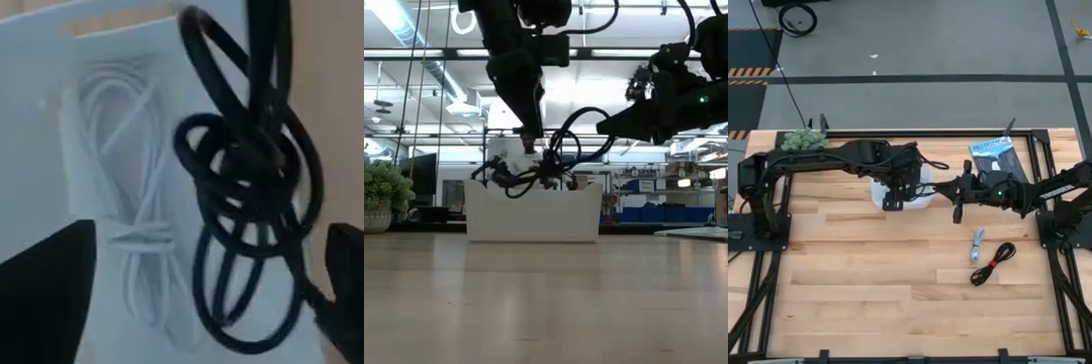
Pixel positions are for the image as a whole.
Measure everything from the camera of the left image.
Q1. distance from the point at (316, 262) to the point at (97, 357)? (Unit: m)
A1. 0.132 metres

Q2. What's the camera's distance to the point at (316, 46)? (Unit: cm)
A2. 24.2 centimetres

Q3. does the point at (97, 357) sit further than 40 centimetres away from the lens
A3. no

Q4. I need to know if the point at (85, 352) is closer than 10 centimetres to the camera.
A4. no

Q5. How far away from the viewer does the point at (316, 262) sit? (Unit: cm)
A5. 24.5 centimetres

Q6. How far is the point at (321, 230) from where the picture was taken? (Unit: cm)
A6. 24.4 centimetres

